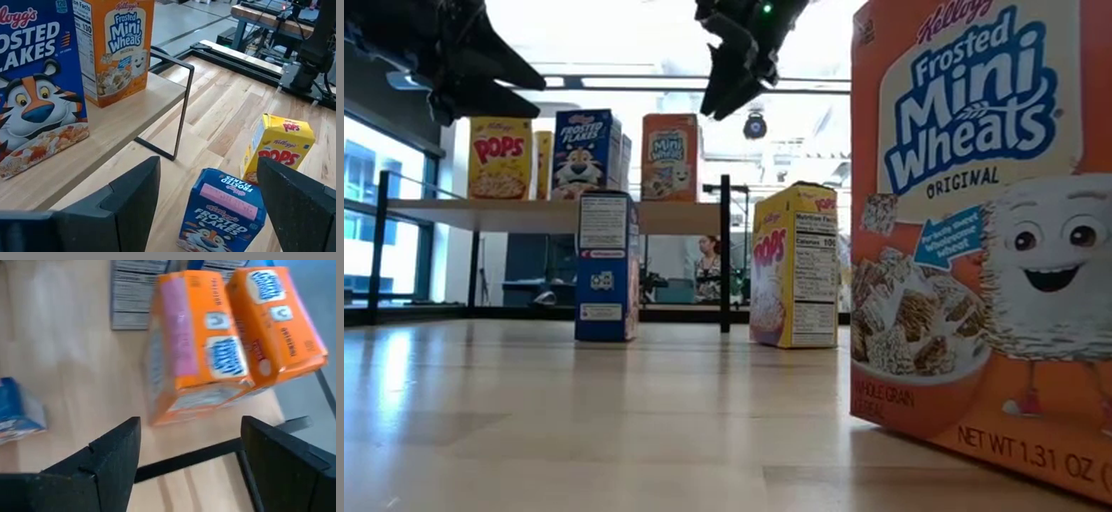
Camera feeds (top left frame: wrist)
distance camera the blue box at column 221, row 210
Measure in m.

0.210 m.

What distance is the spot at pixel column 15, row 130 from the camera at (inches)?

6.4 in.

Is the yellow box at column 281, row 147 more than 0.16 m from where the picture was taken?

Yes.

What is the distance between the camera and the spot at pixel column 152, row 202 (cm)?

9.3 cm.

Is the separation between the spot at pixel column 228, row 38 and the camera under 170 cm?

No.

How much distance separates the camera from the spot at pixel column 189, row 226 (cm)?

25.1 cm.

